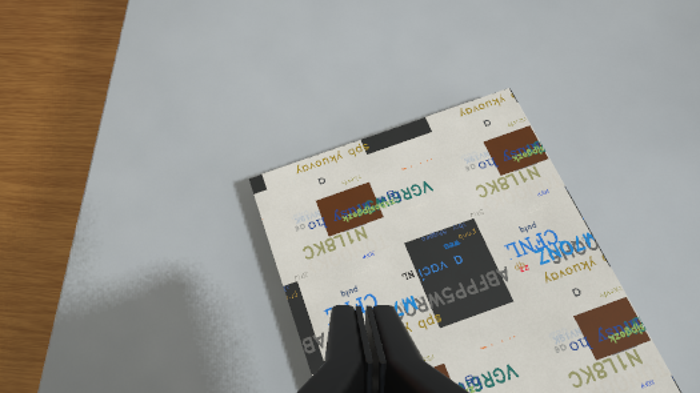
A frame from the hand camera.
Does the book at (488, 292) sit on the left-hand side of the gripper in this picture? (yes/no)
No
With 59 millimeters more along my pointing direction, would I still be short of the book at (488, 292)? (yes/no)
Yes
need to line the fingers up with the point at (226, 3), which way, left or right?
Left
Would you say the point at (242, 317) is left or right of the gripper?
Left
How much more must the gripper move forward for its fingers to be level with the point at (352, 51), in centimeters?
16 centimeters
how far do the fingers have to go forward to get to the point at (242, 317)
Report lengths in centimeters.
10 centimeters
